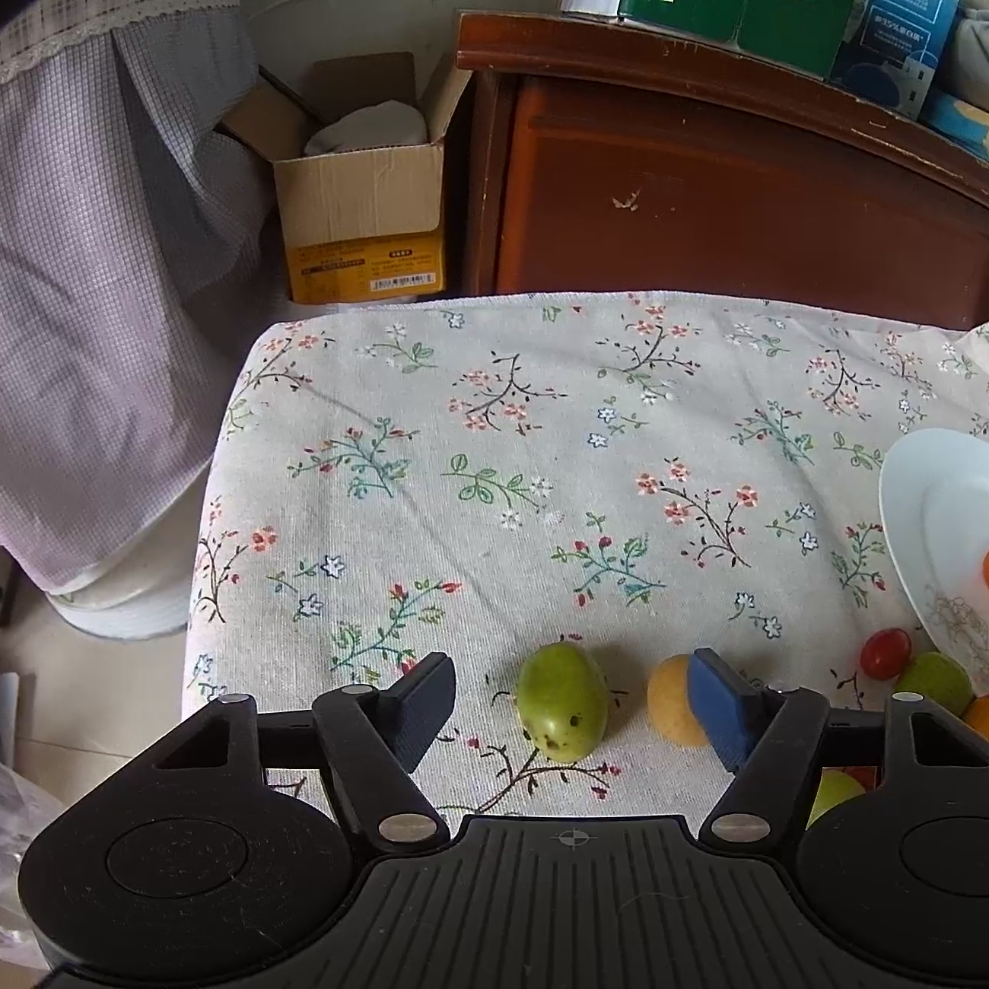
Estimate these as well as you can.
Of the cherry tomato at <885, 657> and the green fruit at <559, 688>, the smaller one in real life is the cherry tomato.
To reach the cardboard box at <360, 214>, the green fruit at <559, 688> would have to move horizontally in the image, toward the left.
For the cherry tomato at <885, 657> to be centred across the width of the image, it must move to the left.
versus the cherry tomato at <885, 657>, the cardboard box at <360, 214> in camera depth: farther
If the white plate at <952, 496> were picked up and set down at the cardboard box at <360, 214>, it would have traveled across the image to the left.
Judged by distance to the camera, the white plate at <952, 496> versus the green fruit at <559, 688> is farther.
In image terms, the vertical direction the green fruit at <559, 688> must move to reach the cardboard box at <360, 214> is up.
